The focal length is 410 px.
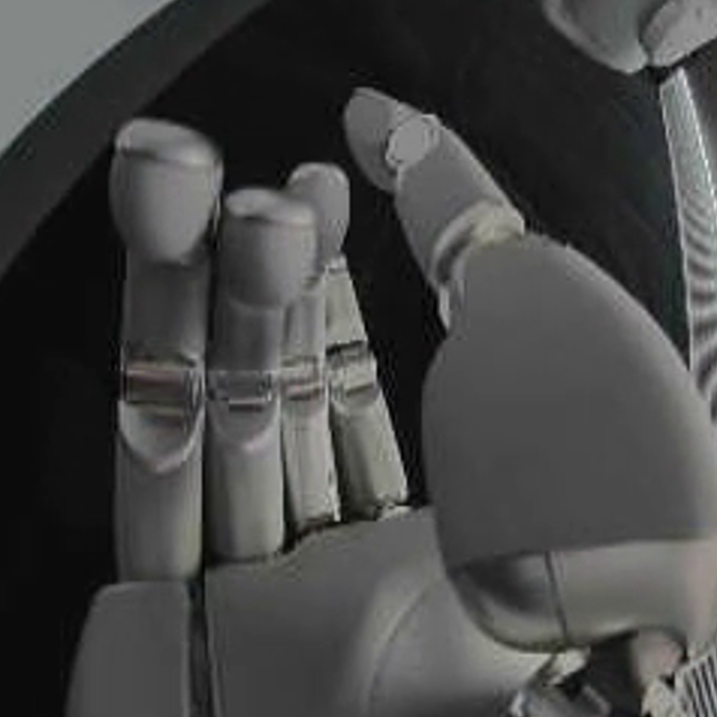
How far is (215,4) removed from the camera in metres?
0.328

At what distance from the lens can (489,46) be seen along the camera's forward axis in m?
1.353

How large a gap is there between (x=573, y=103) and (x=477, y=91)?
70.5 cm

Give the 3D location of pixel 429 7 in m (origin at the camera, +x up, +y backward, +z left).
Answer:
(1.028, -1.246, -0.240)

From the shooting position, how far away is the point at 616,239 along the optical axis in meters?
1.474

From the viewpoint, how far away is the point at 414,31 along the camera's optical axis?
3.872ft

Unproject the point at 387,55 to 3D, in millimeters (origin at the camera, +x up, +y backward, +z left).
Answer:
(739, -1101, -74)

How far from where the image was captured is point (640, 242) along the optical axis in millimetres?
1603

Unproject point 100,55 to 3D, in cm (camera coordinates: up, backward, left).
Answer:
(15.4, -21.7, 18.2)

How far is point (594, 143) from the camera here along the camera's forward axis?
1576mm

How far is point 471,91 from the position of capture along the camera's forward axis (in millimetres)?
1230

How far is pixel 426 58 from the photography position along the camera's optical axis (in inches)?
46.15

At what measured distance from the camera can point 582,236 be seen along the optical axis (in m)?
1.341
